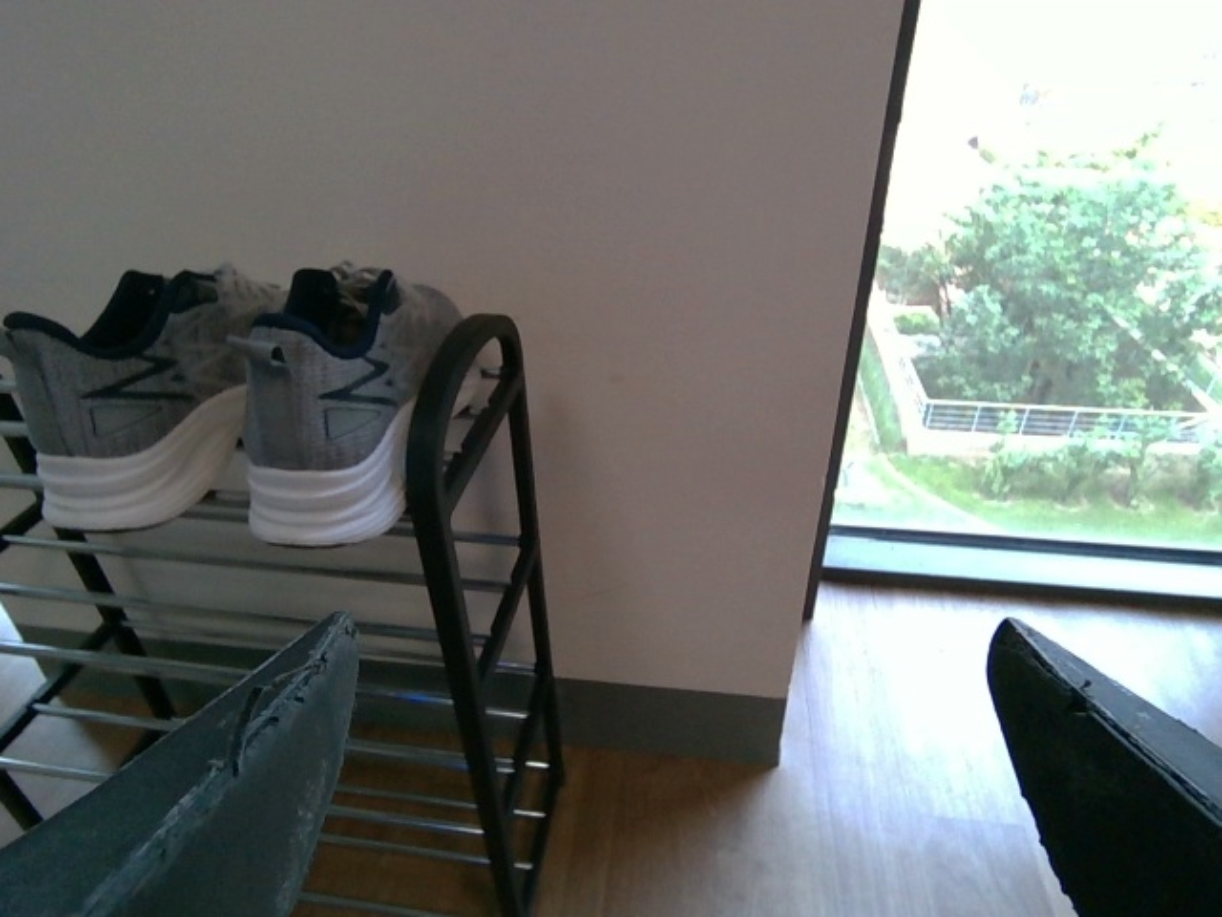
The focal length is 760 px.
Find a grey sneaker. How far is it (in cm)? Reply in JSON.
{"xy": [134, 405], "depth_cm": 38.5}
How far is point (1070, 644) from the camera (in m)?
1.065
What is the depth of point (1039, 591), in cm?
116.1
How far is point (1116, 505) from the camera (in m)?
1.153
